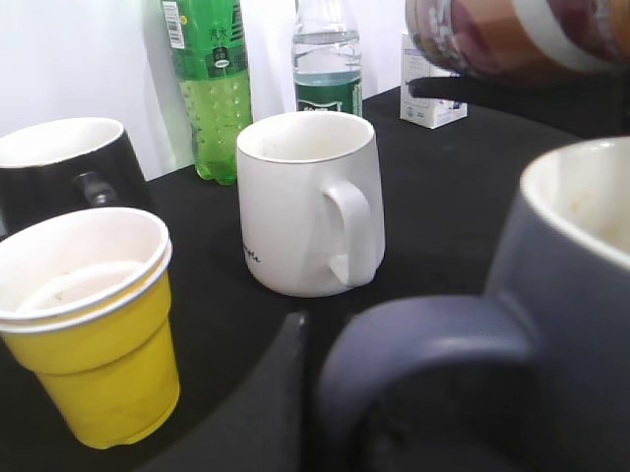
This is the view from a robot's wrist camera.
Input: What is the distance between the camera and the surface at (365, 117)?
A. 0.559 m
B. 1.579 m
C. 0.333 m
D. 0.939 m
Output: A
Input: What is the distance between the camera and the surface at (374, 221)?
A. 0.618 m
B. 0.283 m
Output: B
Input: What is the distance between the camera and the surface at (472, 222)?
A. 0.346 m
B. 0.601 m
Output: A
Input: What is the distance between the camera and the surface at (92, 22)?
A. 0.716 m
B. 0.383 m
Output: B
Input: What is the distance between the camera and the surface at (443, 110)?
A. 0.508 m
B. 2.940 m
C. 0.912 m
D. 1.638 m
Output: A
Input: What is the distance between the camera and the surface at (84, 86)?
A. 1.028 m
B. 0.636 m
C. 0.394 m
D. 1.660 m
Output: C
